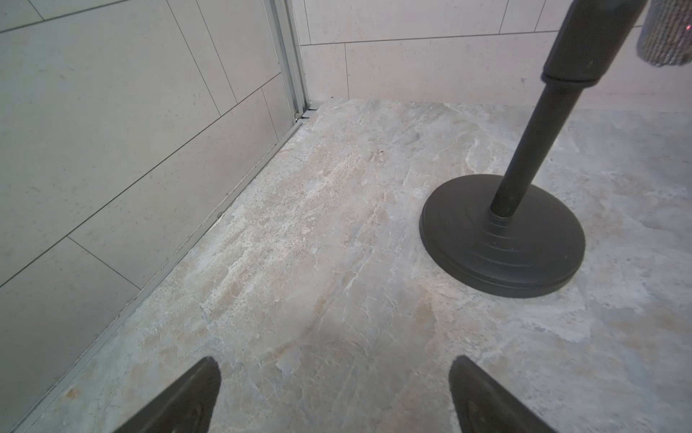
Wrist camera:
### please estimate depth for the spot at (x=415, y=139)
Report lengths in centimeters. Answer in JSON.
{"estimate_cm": 29.7}

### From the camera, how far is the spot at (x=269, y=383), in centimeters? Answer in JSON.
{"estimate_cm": 15.2}

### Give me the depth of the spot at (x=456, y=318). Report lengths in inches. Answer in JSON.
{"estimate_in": 6.3}

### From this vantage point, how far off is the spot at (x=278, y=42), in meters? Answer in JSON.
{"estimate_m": 0.380}

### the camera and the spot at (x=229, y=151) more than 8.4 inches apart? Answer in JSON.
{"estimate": true}

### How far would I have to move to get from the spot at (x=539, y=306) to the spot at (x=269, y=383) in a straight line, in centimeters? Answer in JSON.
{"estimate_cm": 18.1}

